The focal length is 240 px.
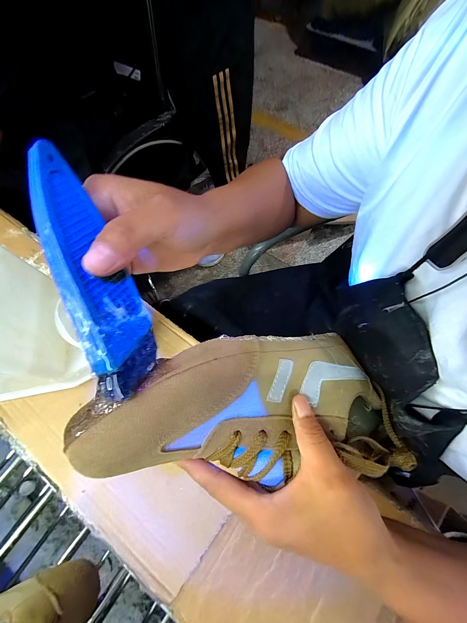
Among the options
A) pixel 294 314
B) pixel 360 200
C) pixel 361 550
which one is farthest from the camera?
pixel 294 314

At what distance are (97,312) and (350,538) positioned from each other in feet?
0.678

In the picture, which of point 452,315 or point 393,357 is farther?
point 393,357

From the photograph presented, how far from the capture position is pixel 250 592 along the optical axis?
266 millimetres

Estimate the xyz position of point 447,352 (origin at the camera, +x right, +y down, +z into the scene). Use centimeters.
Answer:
(17.9, 3.4, 20.0)

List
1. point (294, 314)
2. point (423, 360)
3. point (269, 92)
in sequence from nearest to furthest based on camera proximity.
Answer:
point (423, 360)
point (294, 314)
point (269, 92)

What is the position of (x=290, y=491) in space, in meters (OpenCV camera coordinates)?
(0.039, 0.125, 0.166)

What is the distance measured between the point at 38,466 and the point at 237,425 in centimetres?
32.0

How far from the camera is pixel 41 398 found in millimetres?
334

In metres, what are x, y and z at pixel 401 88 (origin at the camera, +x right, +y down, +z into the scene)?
(0.131, -0.174, 0.187)

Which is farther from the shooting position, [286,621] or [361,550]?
[286,621]

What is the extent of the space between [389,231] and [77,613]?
1.694 ft

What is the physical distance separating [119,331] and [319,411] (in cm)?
16.3

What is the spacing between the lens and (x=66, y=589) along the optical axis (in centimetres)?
26.4

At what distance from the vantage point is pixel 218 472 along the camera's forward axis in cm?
18.3

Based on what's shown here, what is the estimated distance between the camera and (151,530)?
0.929ft

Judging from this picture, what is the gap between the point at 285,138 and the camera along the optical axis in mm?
1771

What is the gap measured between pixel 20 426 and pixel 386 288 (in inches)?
18.88

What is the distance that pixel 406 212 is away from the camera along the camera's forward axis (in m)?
0.217

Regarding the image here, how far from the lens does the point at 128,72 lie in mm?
651

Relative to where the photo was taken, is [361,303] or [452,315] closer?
[452,315]

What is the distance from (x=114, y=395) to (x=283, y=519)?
139mm

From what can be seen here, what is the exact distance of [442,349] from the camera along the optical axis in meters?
0.205
